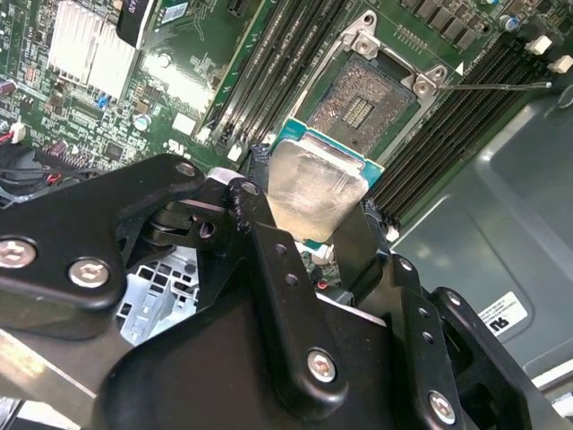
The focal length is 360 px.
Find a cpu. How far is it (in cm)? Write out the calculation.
Position in the image: (315, 184)
Endpoints: (269, 163), (349, 208)
Apparent size = √((349 − 269)² + (208 − 163)²) = 92 px
Real size ≈ 4.0 cm
Depth = focal length × real size / apparent size = 360 × 4.0 / 92 = 15.7 cm
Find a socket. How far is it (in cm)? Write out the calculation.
Position in the image: (363, 107)
Endpoints: (329, 86), (389, 127)
Apparent size = √((389 − 329)² + (127 − 86)²) = 73 px
Real size ≈ 4.8 cm
Depth = focal length × real size / apparent size = 360 × 4.8 / 73 = 23.7 cm
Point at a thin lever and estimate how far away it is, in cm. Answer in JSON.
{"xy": [501, 86], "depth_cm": 21.8}
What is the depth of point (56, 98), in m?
0.23
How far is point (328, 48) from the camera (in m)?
0.21
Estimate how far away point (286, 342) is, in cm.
6.3
